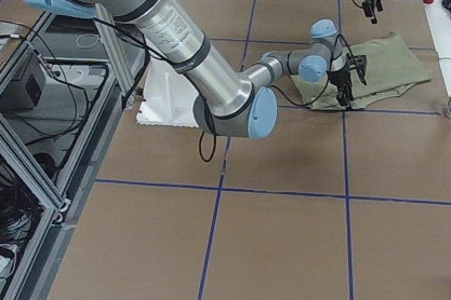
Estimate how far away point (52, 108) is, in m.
2.535
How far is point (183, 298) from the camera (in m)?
1.055
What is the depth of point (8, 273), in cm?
186.5
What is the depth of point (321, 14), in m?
1.856
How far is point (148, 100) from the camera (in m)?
1.463
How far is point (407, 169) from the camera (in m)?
1.306
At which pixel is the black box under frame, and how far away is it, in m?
(25, 94), 2.443 m
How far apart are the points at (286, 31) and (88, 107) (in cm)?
141.1
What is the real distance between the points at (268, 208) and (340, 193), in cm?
23.2
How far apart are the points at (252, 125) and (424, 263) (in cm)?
62.3
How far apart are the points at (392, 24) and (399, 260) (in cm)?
120.1
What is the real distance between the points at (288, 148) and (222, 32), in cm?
75.1
